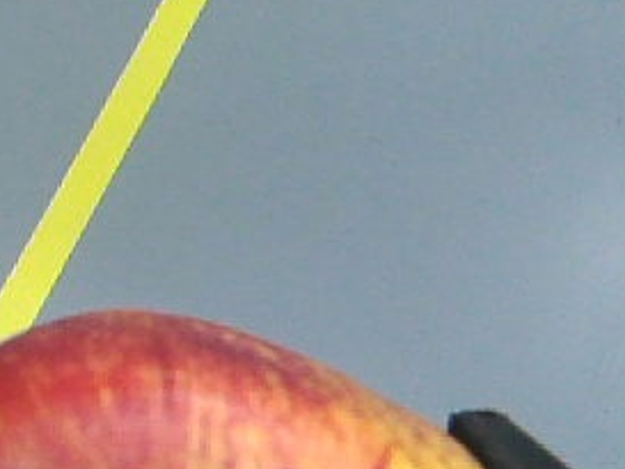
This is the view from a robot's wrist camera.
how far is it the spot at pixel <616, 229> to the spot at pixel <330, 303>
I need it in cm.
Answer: 30 centimeters
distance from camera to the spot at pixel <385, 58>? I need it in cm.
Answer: 136 centimeters
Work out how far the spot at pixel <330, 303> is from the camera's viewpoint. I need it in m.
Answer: 1.21 meters
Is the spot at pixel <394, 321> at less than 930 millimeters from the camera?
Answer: nope
